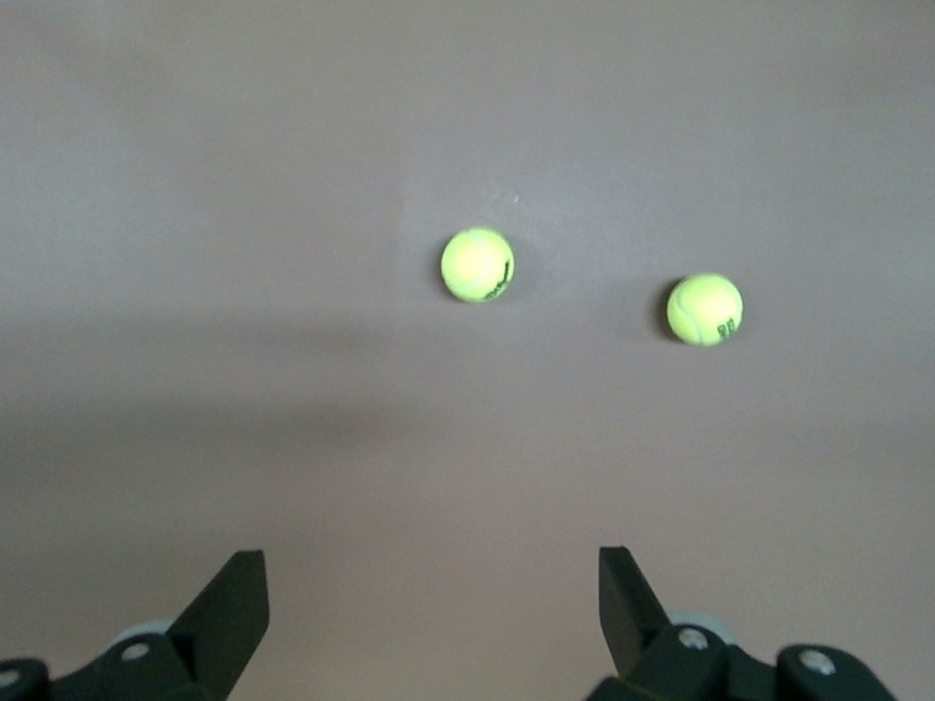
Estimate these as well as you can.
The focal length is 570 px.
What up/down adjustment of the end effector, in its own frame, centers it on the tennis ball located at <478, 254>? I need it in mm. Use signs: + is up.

107

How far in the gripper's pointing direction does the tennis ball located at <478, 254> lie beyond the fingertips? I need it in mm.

359

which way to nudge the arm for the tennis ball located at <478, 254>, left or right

right

